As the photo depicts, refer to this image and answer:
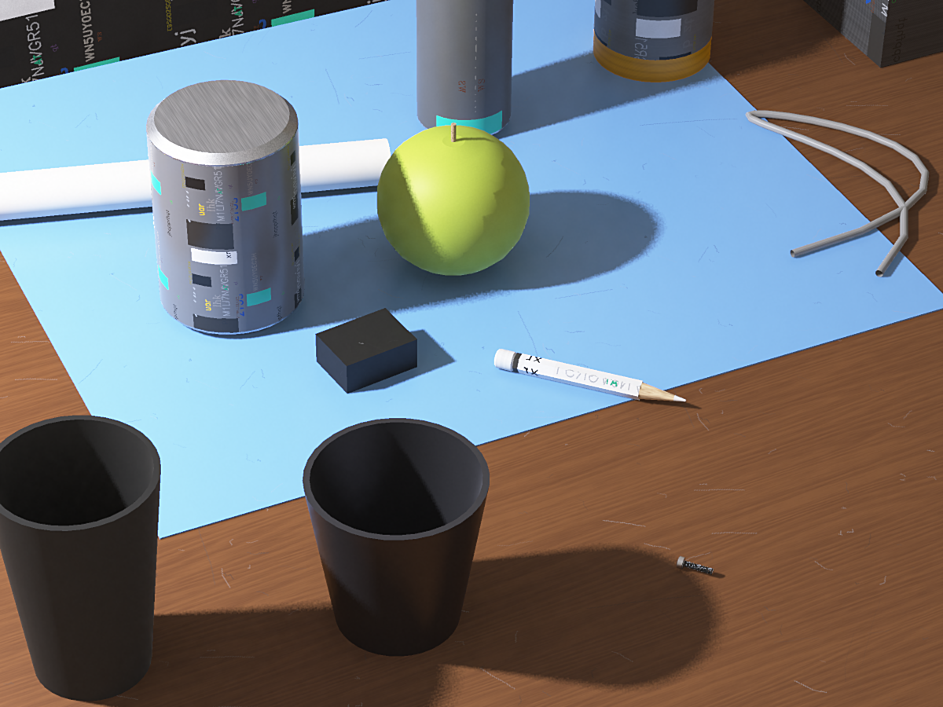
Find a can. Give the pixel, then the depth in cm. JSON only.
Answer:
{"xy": [226, 206], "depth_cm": 125.5}

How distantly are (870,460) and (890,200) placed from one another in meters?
0.22

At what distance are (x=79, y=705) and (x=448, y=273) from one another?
335 millimetres

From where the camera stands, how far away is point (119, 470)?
1.10m

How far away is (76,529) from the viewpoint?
103.5 cm

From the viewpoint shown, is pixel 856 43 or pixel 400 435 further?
pixel 856 43

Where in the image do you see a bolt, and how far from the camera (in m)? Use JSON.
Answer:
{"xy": [693, 565], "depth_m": 1.173}

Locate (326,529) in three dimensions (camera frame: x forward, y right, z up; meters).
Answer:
(1.088, -0.061, -0.073)

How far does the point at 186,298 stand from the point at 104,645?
0.26 metres

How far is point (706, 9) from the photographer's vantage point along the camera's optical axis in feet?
4.88

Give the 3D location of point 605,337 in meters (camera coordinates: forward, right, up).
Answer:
(1.310, 0.068, 0.008)

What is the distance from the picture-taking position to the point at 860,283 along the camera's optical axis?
1349 millimetres

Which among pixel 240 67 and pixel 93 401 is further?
pixel 240 67

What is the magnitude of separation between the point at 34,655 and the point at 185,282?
25.2 centimetres

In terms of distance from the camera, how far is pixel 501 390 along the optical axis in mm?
1276

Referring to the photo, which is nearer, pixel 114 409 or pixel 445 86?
pixel 114 409

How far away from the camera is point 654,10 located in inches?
57.93

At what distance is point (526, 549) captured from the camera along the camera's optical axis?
118.7 cm

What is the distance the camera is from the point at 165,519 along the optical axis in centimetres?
119.9
